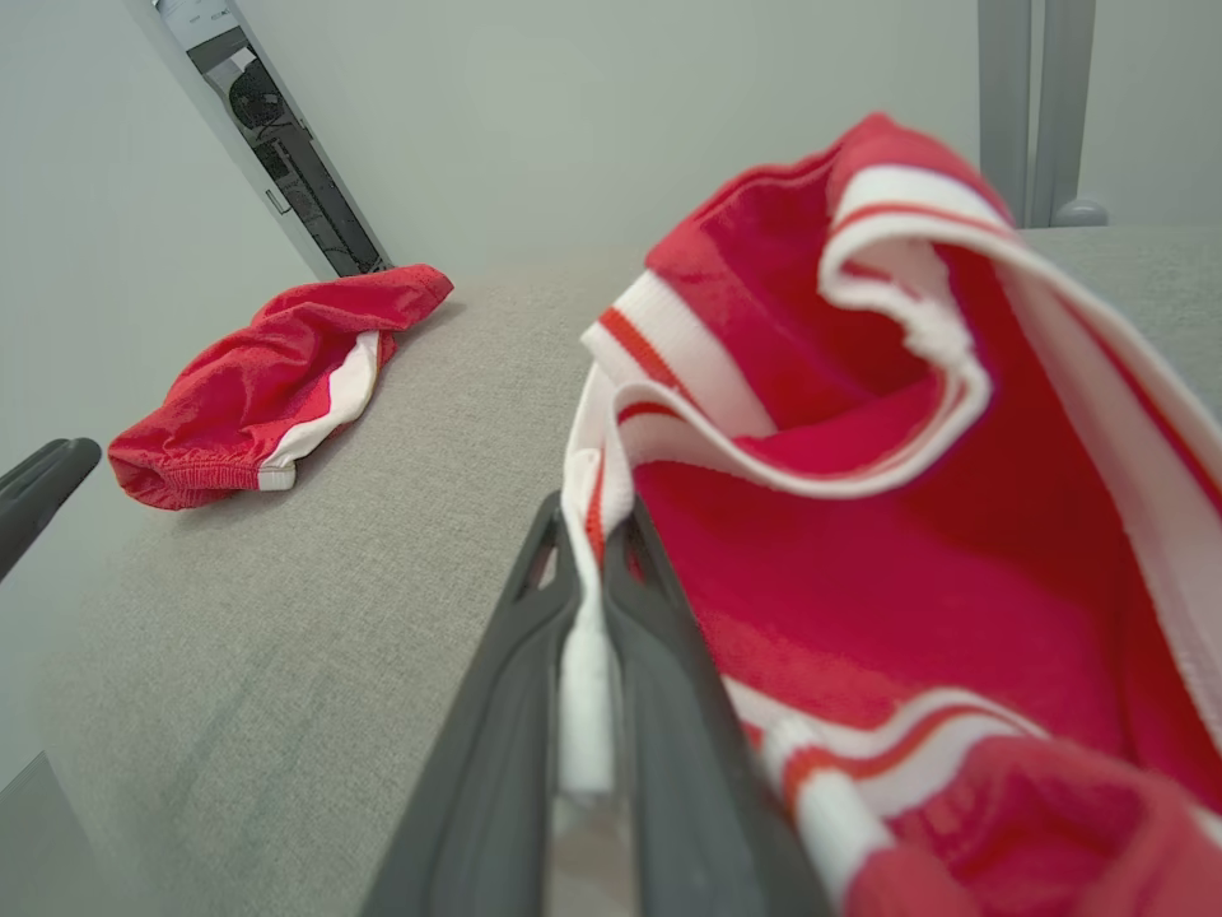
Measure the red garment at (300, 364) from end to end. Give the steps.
Real span ≈ 24.2 cm
Endpoints: (158, 507), (396, 269)
Apparent span = √((396 − 158)² + (507 − 269)²) = 337 px
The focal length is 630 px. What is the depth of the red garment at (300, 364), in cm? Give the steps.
Distance = focal length × real span / apparent span = 630 × 24.2 / 337 = 45.2 cm
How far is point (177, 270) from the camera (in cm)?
79.4
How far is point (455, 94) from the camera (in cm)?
81.8
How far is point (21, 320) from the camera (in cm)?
69.1
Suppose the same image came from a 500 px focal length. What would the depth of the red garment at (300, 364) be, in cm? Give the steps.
Distance = focal length × real span / apparent span = 500 × 24.2 / 337 = 35.9 cm
